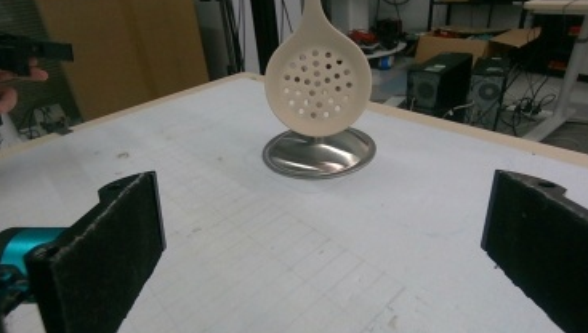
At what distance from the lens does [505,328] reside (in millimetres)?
224

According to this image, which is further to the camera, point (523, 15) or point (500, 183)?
point (523, 15)

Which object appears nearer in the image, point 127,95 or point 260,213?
point 260,213

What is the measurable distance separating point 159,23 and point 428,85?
1.427 metres

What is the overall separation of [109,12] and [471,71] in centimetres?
178.2

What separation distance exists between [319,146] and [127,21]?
5.717ft

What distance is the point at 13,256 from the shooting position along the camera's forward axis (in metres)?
0.063

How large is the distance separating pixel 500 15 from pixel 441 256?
321.4 centimetres

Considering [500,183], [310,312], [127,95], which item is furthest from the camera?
[127,95]

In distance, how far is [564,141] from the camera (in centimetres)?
161.5

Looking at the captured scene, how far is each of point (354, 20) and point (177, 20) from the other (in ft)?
5.671

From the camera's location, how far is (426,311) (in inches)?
9.46

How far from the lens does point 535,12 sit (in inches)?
50.76

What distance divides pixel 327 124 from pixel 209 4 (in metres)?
2.247

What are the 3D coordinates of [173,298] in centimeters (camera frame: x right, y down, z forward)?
(-9.5, 10.5, 27.0)

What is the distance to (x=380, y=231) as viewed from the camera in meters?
0.314

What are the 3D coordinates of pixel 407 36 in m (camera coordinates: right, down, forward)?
(1.017, -1.168, 3.148)

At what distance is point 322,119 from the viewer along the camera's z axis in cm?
33.9

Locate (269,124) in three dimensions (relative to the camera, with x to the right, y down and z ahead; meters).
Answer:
(-0.038, -0.067, 0.553)

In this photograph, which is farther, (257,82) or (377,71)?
(377,71)

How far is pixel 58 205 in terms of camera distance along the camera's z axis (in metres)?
0.404

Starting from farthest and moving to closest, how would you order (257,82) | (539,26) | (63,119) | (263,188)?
(539,26)
(63,119)
(257,82)
(263,188)

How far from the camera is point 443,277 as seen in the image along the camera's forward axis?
0.263m
